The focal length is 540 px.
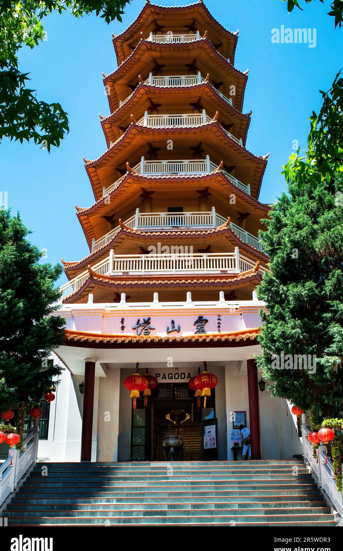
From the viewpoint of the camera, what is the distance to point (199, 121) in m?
21.4

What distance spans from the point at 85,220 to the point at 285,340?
45.6ft

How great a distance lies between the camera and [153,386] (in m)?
14.6

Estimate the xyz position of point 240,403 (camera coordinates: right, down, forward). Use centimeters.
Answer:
(186, 345, 1471)

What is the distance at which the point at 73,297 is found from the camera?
18.0 m

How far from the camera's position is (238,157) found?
2205 cm

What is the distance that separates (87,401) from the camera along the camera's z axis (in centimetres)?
1334

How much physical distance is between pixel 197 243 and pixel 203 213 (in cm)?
116

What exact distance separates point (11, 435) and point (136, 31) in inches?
786

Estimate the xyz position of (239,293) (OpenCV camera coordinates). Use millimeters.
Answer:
(2297, 612, 18382)

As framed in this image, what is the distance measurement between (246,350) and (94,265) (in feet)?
25.8

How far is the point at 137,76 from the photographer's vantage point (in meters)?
24.1

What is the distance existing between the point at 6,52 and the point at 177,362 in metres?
9.36

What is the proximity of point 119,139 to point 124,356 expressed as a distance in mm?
10246

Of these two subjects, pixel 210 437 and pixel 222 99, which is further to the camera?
pixel 222 99

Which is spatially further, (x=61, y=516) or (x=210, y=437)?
(x=210, y=437)

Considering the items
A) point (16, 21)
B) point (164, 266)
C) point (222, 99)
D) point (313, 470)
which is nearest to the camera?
point (16, 21)

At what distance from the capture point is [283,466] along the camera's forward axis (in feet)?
37.1

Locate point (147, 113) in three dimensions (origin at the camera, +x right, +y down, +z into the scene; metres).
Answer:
(-0.96, -6.51, 21.86)

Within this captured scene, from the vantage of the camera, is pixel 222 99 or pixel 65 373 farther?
pixel 222 99

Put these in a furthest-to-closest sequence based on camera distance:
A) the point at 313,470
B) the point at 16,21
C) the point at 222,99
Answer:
the point at 222,99 → the point at 313,470 → the point at 16,21

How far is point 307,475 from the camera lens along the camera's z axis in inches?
428

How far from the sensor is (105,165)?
880 inches
